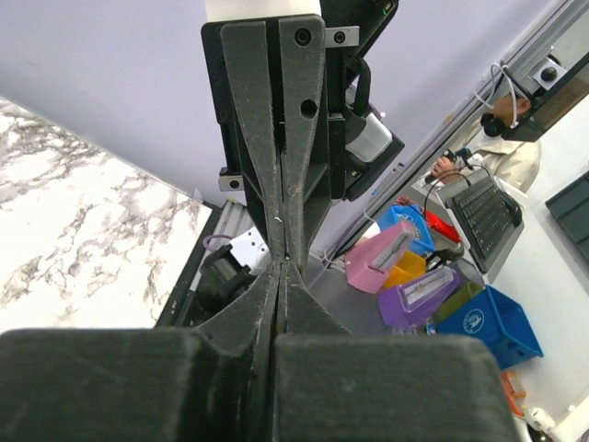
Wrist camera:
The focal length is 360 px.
### I'm checking: the spot at (x=448, y=203) further than 370 mm from the camera?
yes

### Could you check if the spot at (x=485, y=106) is closer to the camera than 1200 mm?
yes

### Tell me the distance from the camera to the spot at (x=86, y=103).
around 778 mm

### What depth does the camera see the spot at (x=560, y=269) at?
around 2246 mm

### Guess how far the spot at (x=478, y=300) is from the lens.
around 2265 mm

### What's the range from the camera to the spot at (x=53, y=319)?
around 521 mm

